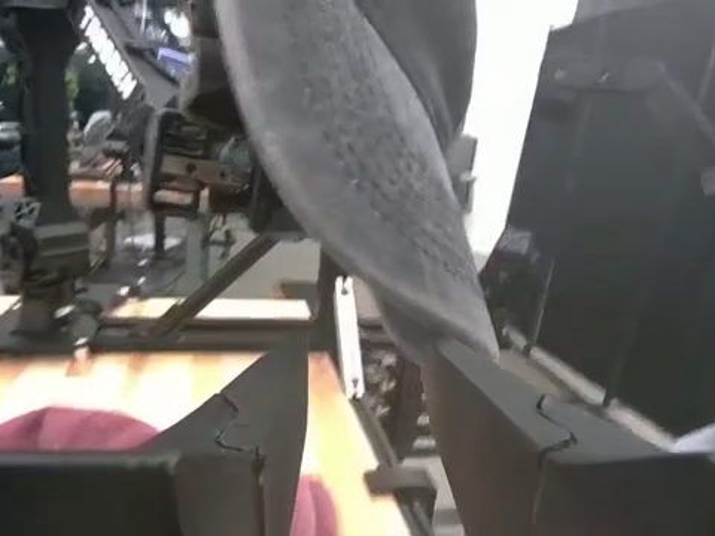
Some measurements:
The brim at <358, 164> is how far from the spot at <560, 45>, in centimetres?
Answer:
301 centimetres
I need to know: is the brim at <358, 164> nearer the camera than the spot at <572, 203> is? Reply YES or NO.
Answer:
YES
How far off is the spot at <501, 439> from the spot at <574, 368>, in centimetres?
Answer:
283 centimetres
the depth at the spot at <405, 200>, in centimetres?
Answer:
11 centimetres
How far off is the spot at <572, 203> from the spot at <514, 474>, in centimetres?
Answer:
281 centimetres
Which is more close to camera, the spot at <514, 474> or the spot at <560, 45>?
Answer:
The spot at <514, 474>
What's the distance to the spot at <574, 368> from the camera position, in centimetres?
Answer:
262 centimetres
